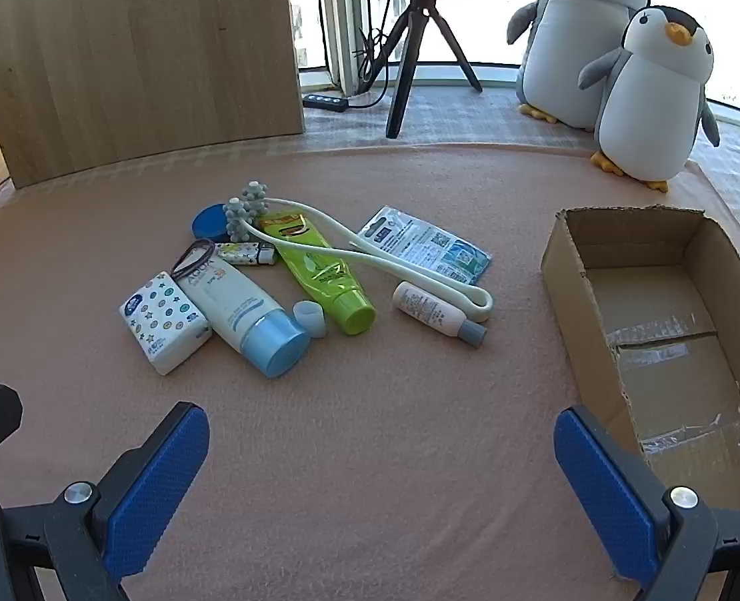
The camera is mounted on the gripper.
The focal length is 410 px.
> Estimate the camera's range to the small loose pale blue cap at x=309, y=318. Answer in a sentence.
From the look of it, the small loose pale blue cap at x=309, y=318 is 28.3 cm from the camera.
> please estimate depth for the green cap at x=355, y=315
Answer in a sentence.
The green cap at x=355, y=315 has a depth from the camera of 28.5 cm.
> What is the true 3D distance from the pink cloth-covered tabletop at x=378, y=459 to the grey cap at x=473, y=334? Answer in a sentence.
distance from the pink cloth-covered tabletop at x=378, y=459 to the grey cap at x=473, y=334 is roughly 10.7 cm
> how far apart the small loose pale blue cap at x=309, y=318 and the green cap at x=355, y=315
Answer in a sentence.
In the real scene, the small loose pale blue cap at x=309, y=318 and the green cap at x=355, y=315 are separated by 3.2 cm, point to point.
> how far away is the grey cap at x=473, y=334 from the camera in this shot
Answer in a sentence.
From the look of it, the grey cap at x=473, y=334 is 27.9 cm from the camera.
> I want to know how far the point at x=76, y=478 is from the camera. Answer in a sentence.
Relative to the camera, the point at x=76, y=478 sits at a depth of 23.3 cm.
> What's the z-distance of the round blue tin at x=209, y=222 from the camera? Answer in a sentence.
From the viewpoint of this photo, the round blue tin at x=209, y=222 is 37.1 cm away.
